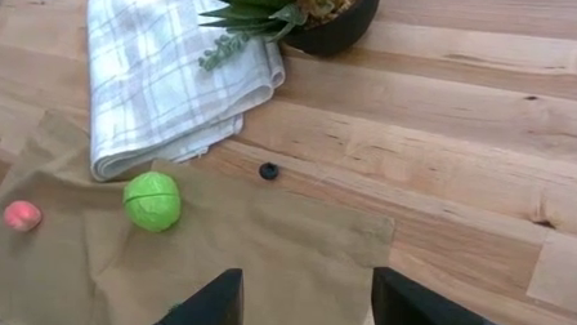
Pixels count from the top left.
1. Quick sanity check: is the cloth near (169,107) closer than 10 centimetres to the end effector tips? (Y/N)
N.
2. Looking at this frame, how far are the fingertips from the light green ball near (152,201) (centimeters)?
26.9 centimetres.
3. how much further forward from the gripper tips to the tiny dark ball near (269,169)
In centimeters, please.
24.8 centimetres.
4. lateral offset of the tiny dark ball near (269,169) from the gripper fingers (centimeters)?
1.3 centimetres left.
